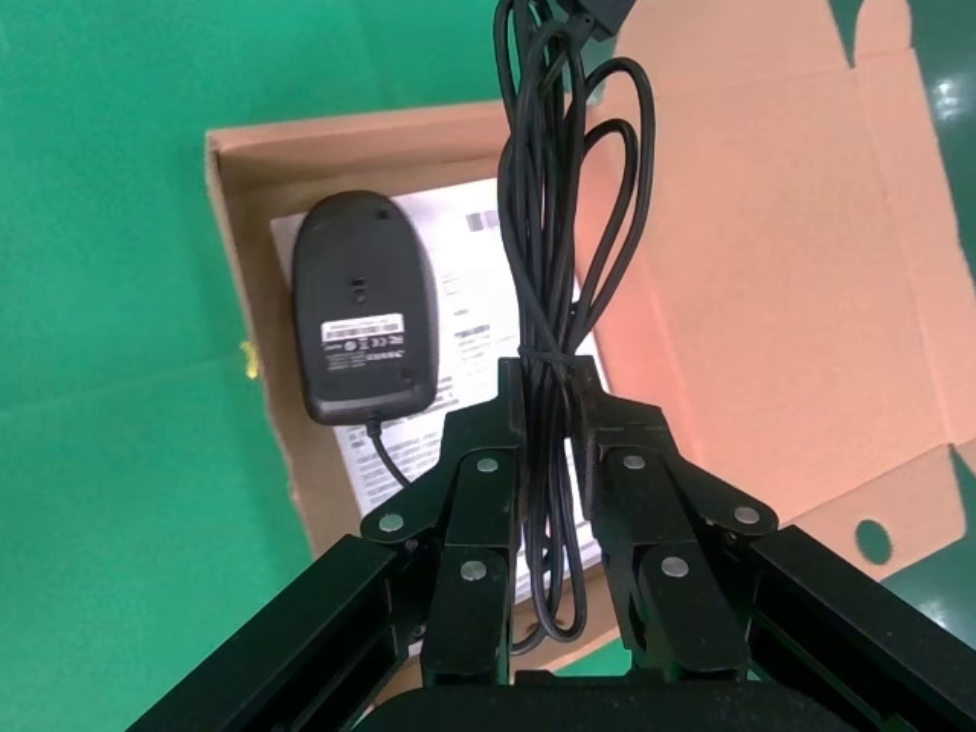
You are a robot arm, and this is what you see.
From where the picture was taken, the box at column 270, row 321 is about 291 mm away.
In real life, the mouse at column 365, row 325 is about 94 mm long.
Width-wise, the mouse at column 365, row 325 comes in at 57 mm.
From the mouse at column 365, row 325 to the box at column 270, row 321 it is 50 mm.
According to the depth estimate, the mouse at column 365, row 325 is 271 mm from the camera.
